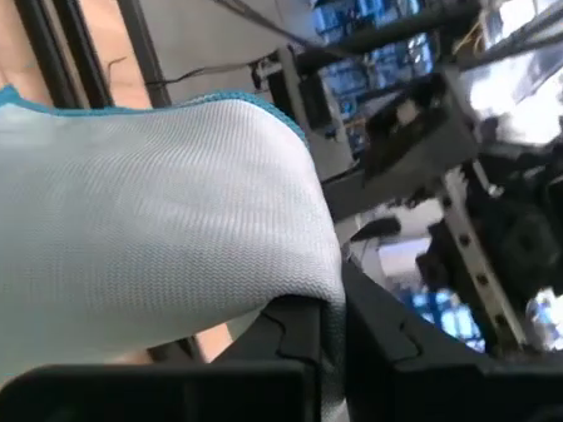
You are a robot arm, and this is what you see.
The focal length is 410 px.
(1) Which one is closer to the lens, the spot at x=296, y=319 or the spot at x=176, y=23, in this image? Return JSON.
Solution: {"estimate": "spot at x=296, y=319"}
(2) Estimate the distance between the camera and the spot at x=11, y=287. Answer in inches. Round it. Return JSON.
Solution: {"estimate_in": 4}
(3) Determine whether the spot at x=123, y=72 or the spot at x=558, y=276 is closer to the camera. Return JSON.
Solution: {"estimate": "spot at x=558, y=276"}
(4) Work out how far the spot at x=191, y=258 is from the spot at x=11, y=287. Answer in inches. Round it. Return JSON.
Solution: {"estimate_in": 2}
